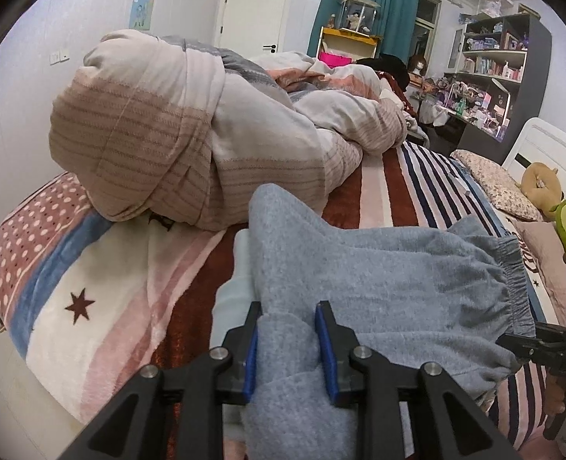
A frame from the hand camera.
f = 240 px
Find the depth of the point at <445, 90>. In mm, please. 1838 mm
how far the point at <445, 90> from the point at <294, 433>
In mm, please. 3032 mm
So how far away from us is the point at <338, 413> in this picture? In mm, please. 64 mm
